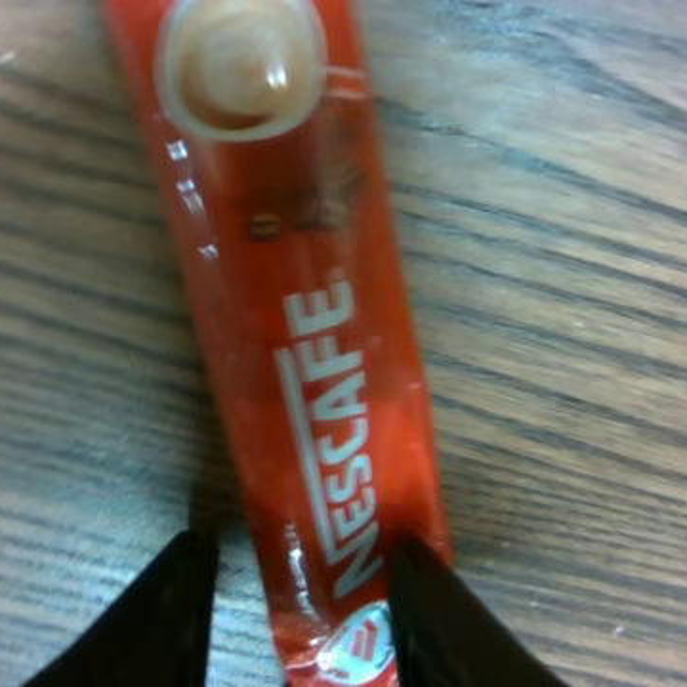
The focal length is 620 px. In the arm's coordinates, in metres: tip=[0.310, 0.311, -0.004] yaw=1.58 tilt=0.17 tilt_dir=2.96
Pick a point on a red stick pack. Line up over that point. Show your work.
Red stick pack: pixel (245, 69)
Where the gripper would land: (304, 568)
Gap right in the picture ≈ -0.007 m
Gap up in the picture ≈ 0.070 m
Picture right, in the arm's axes = (cos(yaw), sin(yaw)) = (cos(1.58), sin(1.58)) = (-0.009, 1.000)
Picture up, in the arm's axes = (-sin(yaw), cos(yaw)) = (-1.000, -0.009)
Move = gap right × picture right + gap up × picture up = -0.007 × (-0.009, 1.000) + 0.070 × (-1.000, -0.009) = (-0.070, -0.008) m
Goal = tip + move = (0.310, 0.311) + (-0.070, -0.008) = (0.240, 0.303) m
Length of the move = √((-0.070)² + (-0.008)²) = 0.070 m
Lined up to begin with (within 0.02 m)? 0.070 ≥ 0.02, so no
